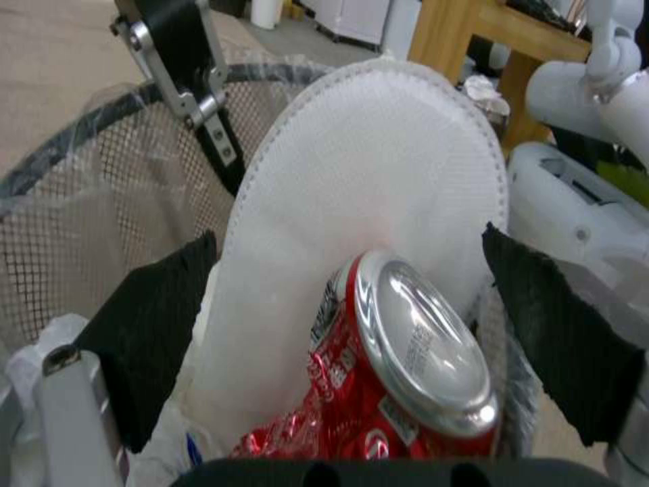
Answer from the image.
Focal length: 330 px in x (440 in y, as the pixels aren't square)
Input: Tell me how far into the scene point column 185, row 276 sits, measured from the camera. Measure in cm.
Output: 9.8 centimetres
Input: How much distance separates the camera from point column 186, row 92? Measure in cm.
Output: 18.6 centimetres
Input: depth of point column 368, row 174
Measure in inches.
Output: 5.6 inches
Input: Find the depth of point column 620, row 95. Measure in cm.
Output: 72.2 centimetres
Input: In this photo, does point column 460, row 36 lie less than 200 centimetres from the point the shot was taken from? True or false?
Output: True
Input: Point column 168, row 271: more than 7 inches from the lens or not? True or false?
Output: False
